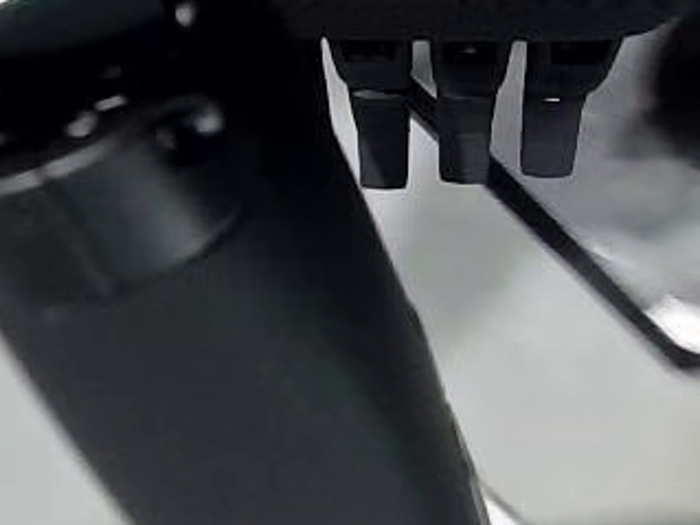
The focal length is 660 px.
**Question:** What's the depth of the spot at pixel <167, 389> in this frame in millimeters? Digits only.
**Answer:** 87

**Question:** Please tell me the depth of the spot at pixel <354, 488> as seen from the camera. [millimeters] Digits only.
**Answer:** 102

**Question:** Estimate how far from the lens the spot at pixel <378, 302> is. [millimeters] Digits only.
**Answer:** 94

